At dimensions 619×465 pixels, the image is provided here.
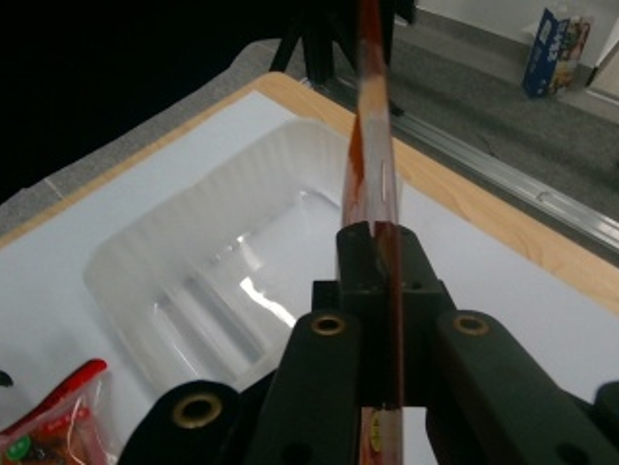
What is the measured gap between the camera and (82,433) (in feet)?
1.067

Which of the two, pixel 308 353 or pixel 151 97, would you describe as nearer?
pixel 308 353

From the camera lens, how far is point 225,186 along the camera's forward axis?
384mm

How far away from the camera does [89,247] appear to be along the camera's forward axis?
0.452 m

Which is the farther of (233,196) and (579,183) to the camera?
(579,183)

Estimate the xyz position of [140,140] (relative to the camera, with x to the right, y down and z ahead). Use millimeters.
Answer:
(-589, -322, 1506)

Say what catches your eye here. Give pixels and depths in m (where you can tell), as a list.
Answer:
- container (219, 281): 0.408 m
- packet (372, 146)

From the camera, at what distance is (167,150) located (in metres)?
0.526

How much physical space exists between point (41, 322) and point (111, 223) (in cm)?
11.8

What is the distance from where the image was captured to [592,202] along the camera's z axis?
45.66 inches

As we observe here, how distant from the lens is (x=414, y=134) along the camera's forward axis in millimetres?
1394

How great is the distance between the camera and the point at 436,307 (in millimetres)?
78

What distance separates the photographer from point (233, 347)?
0.369 meters

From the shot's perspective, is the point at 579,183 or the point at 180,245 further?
the point at 579,183

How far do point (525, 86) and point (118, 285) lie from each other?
1.547m

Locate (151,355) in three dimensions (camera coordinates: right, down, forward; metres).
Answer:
(-0.135, 0.106, 0.371)

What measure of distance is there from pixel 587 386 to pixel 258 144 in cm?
33.7

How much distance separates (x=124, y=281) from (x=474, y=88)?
1.480m
